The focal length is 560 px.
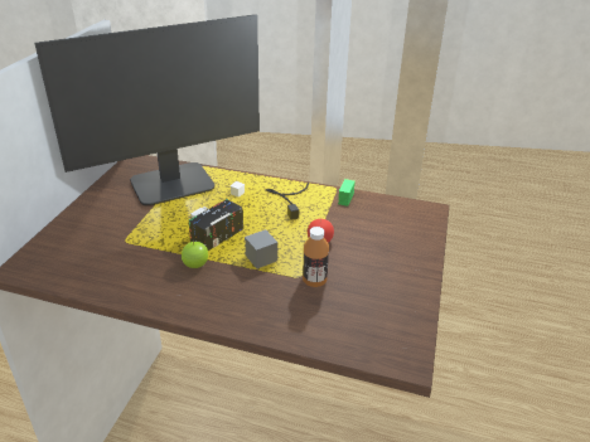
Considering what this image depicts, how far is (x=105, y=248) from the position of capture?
1382 millimetres

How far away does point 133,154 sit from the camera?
1513 millimetres

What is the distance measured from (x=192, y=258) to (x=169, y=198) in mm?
321

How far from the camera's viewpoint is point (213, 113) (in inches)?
61.42

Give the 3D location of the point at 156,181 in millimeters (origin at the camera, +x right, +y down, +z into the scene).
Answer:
(-406, -116, 1619)

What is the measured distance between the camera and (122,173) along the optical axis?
167.7 centimetres

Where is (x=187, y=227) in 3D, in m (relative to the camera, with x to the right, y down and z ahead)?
(-0.284, 0.015, 1.459)

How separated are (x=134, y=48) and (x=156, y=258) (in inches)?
20.75

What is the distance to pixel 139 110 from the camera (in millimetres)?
1452

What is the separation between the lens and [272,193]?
1593 millimetres

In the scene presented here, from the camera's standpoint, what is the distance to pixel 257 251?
4.271ft

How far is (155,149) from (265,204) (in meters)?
0.34

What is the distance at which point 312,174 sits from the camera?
2.92 metres

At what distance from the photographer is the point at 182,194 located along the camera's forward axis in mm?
1567

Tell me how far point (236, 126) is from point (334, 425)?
1159 millimetres

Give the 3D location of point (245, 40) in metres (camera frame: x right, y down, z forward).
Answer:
(-0.136, -0.490, 1.484)

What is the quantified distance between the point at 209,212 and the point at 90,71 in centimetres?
45.6
